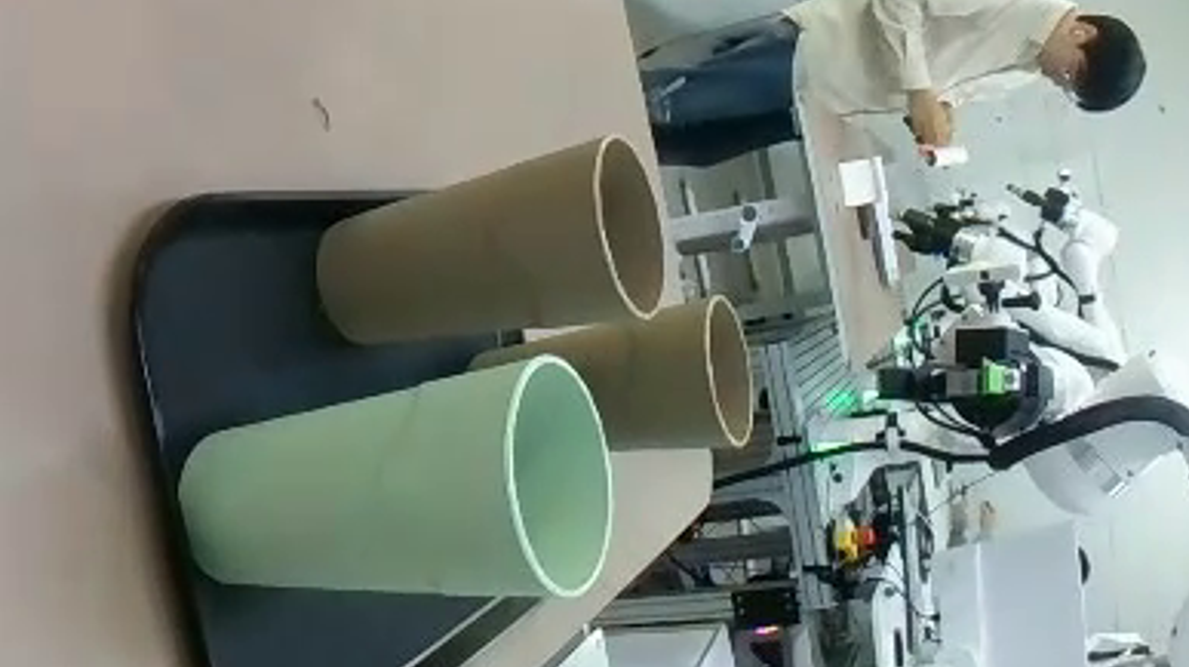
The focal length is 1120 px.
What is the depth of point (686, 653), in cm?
224.3
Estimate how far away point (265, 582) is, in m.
0.429
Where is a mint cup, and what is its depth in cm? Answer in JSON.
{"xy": [462, 487], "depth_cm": 36.2}
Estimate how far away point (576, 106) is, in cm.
91.3
